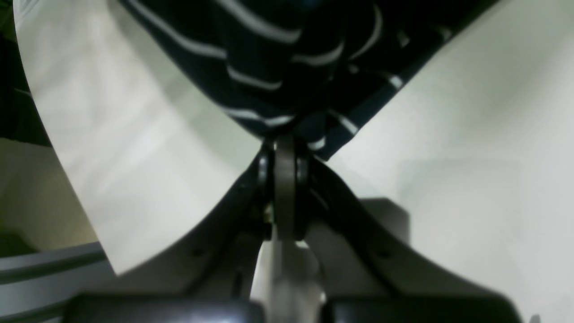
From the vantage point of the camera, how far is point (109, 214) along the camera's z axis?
0.539 ft

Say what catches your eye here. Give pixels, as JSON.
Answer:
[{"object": "cloth", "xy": [278, 58]}]

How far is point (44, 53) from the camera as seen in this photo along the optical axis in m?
0.196

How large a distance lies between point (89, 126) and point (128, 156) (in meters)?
0.045

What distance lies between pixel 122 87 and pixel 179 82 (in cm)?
4.7

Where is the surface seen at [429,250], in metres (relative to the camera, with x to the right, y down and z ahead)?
(0.063, 0.039, 0.108)

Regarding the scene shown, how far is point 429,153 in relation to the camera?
0.365ft

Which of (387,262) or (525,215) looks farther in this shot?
(525,215)

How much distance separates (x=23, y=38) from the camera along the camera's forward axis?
0.678 feet

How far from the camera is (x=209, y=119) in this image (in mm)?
144

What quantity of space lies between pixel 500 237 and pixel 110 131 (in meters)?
0.225

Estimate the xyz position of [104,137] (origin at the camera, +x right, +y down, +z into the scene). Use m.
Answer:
(-0.127, -0.017, 0.169)

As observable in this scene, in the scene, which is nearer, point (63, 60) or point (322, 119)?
point (322, 119)

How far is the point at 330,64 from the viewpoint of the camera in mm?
113

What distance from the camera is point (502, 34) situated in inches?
4.12

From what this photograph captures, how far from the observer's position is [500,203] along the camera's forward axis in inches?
4.00

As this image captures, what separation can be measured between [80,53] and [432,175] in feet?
0.808

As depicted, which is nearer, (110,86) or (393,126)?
(393,126)
